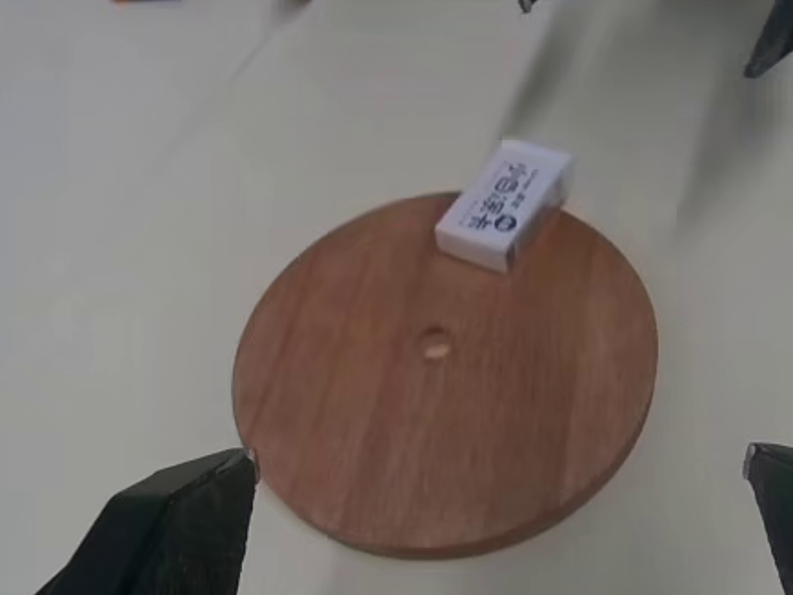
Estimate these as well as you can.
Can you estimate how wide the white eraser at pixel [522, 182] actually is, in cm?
That'd be about 2.9 centimeters.
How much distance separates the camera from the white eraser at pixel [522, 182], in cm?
It's 25.0 centimeters away.
